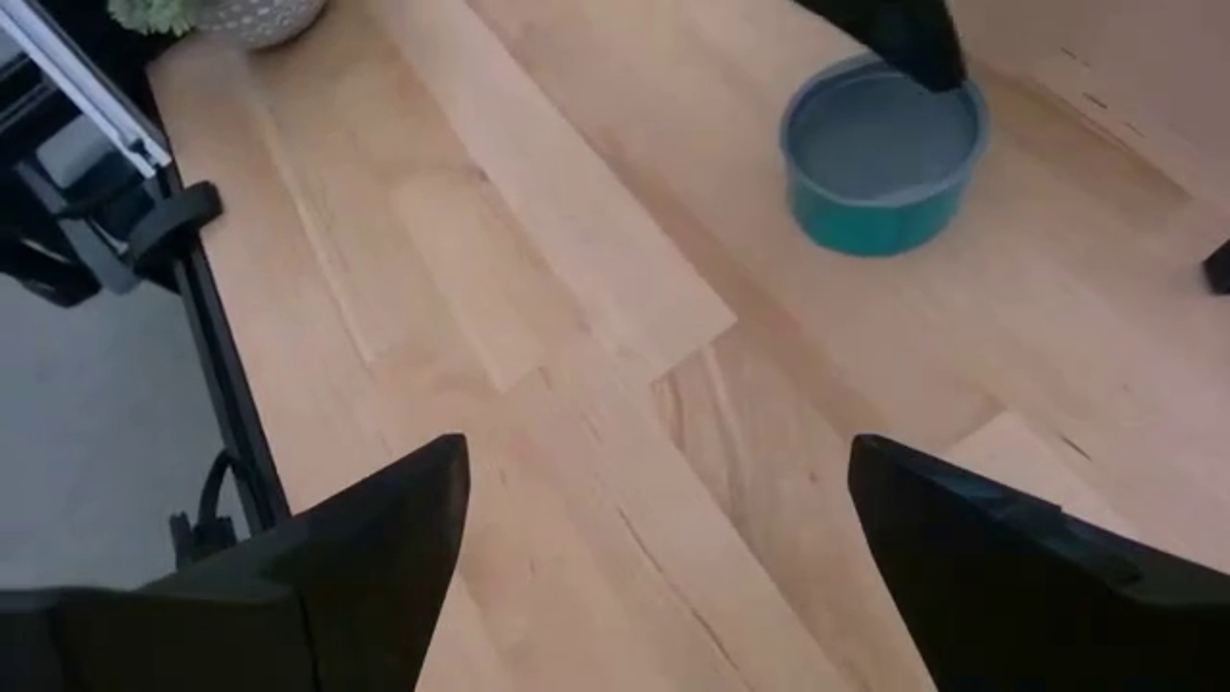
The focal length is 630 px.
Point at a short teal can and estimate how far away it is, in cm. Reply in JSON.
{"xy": [881, 137], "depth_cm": 21.2}
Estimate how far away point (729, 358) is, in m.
0.229
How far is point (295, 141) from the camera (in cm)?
34.7
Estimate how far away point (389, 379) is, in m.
0.270
